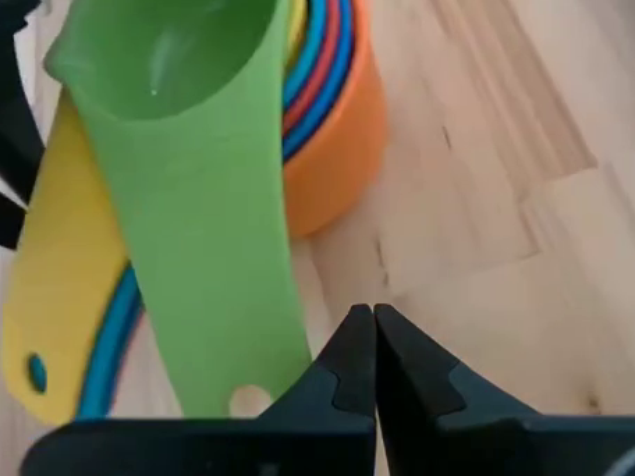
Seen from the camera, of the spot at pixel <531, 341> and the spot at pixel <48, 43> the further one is the spot at pixel <48, 43>.
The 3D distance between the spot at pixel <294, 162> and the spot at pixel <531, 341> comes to 8.5 cm.
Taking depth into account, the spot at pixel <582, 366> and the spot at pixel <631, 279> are 2.9 cm apart.
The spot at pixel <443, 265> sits 14.2 cm from the camera.
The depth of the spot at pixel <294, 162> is 11.6 cm.
